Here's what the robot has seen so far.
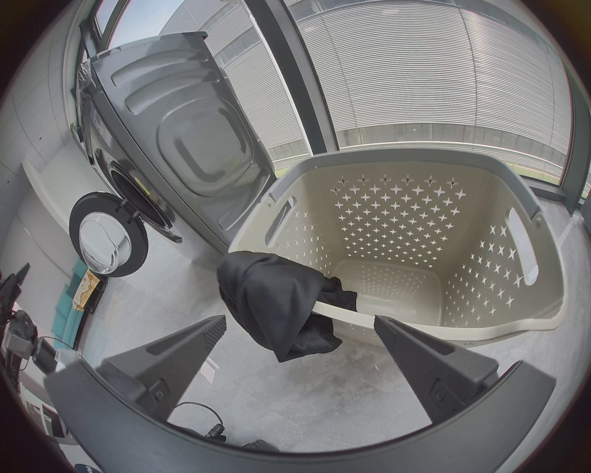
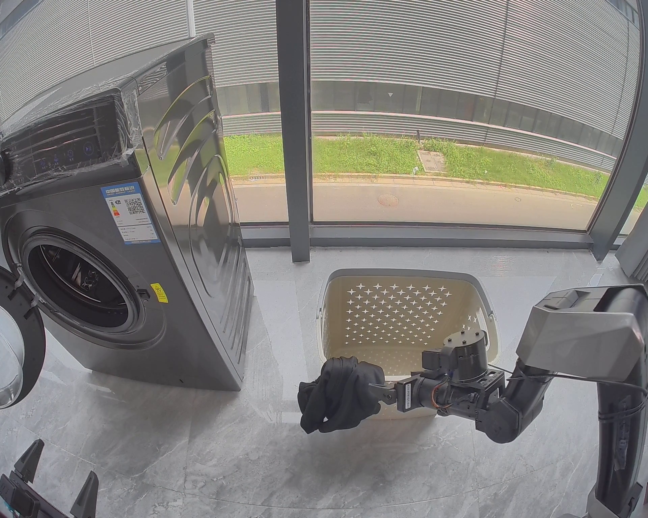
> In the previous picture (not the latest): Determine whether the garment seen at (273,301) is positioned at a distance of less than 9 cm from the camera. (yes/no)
No
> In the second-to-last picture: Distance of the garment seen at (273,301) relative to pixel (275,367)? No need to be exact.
39 cm
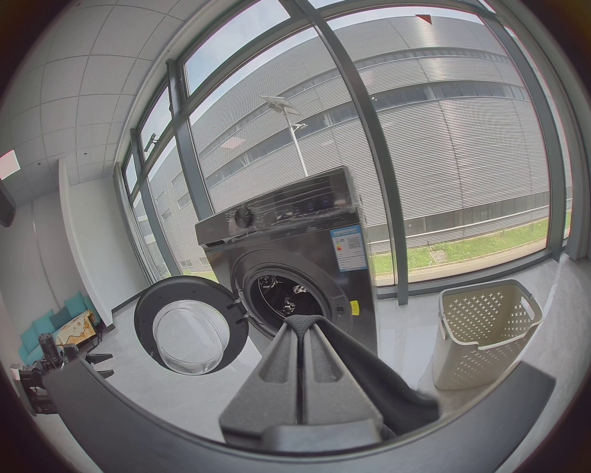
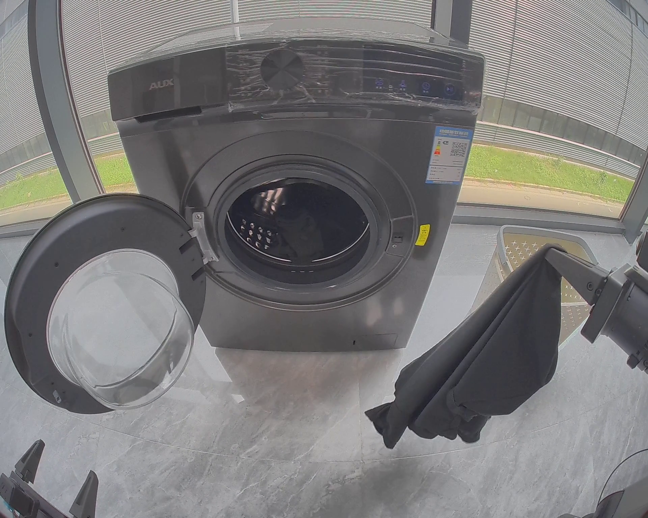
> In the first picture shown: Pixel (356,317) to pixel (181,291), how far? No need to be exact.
95 cm
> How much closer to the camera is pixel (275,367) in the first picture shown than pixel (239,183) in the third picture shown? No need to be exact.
86 cm
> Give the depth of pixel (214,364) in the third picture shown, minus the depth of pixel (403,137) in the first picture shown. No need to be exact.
-7 cm
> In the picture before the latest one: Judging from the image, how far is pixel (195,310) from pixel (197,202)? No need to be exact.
117 cm
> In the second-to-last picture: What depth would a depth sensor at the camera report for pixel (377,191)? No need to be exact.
84 cm
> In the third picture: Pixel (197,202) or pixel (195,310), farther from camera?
Pixel (197,202)
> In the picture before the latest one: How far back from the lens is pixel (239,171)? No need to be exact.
120 cm
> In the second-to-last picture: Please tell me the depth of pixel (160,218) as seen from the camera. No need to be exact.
209 cm
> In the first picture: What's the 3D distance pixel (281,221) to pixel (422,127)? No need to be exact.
70 cm
